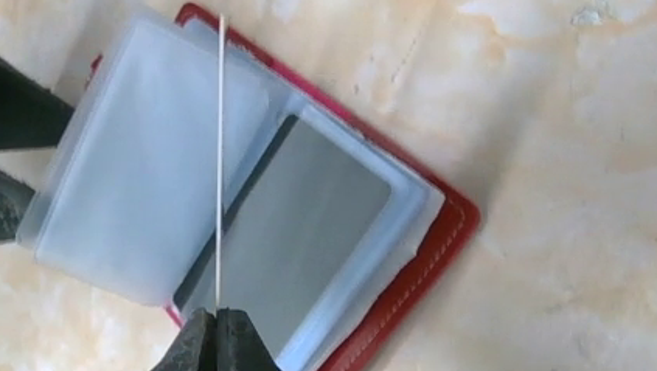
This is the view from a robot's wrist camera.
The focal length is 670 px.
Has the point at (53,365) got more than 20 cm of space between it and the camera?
Yes.
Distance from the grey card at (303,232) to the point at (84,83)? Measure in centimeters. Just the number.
15.9
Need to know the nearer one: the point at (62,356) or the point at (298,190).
point at (298,190)
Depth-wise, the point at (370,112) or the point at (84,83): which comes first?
point at (370,112)
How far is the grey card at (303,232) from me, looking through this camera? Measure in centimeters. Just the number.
22.6
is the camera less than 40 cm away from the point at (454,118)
Yes.
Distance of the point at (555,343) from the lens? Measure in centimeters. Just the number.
19.1
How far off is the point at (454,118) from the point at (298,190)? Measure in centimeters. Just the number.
5.5
